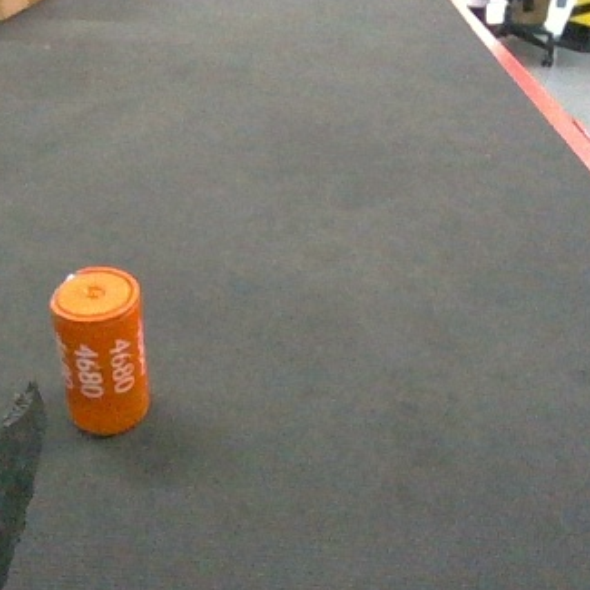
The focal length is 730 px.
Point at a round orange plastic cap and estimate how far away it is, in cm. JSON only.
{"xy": [97, 295], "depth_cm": 36.8}
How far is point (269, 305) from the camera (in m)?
0.50
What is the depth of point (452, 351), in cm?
46.3
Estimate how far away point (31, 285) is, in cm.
51.8
